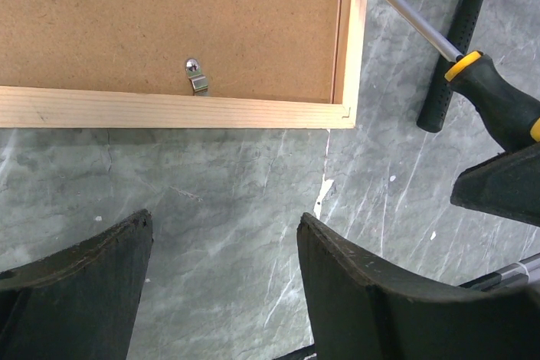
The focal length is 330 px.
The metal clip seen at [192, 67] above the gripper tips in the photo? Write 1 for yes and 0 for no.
1
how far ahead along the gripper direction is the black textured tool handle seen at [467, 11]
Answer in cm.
20.8cm
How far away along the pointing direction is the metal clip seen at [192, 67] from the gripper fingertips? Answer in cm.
6.1cm
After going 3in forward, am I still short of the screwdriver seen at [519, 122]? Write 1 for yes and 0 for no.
0
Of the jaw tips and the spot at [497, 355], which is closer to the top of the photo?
The jaw tips
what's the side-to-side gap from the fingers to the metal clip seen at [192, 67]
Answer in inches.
0.6in to the left
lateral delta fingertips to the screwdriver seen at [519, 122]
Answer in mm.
132mm to the right
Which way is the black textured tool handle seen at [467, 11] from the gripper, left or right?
Right
